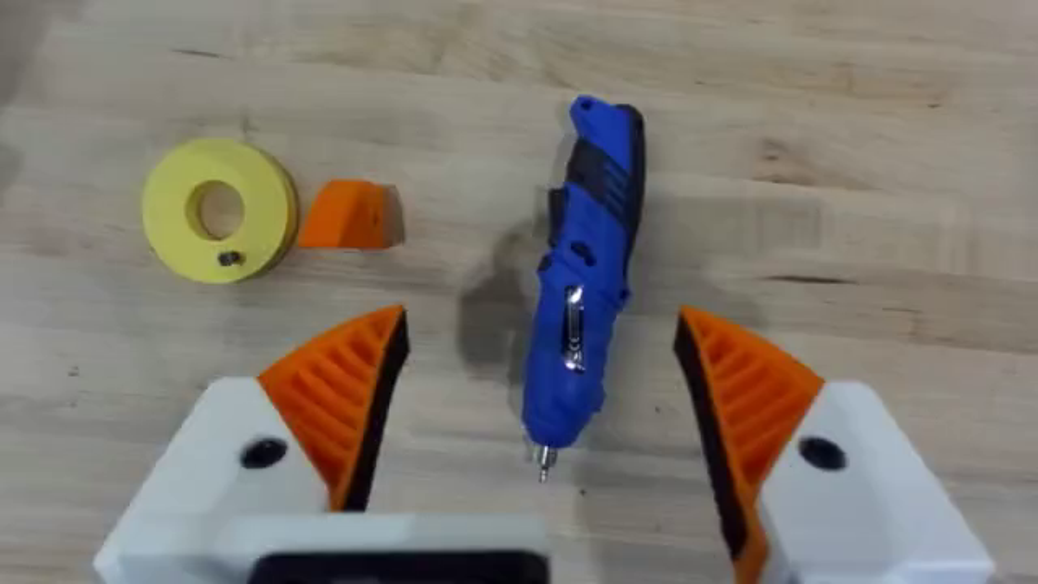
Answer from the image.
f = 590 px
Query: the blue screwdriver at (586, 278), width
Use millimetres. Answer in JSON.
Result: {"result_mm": 54}
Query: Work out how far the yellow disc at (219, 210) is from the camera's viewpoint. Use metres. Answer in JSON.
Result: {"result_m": 0.373}
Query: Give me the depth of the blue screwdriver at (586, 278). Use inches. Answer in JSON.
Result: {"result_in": 13.1}
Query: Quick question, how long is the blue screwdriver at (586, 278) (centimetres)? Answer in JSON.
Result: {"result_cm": 20.1}
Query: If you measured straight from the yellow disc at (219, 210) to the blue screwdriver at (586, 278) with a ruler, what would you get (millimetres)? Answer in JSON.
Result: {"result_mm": 234}
